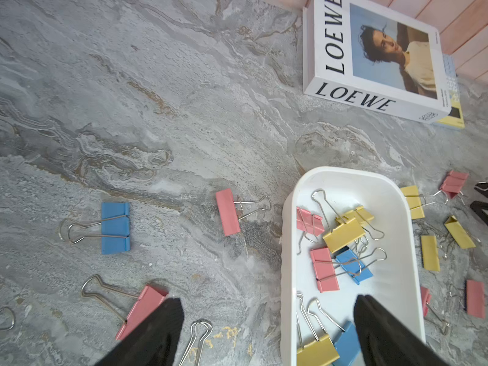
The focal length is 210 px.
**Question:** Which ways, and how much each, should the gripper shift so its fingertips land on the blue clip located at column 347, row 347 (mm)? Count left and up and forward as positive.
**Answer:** -98, -192, 80

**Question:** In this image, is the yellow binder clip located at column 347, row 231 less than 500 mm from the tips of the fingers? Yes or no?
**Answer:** Yes.

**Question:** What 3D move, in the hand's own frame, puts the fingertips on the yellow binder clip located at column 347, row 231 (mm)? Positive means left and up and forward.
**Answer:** -106, -85, 157

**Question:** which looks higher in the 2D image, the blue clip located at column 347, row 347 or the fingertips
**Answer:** The fingertips.

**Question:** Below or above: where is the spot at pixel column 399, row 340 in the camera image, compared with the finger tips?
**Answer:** Below.

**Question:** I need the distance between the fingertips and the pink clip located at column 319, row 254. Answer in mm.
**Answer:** 191

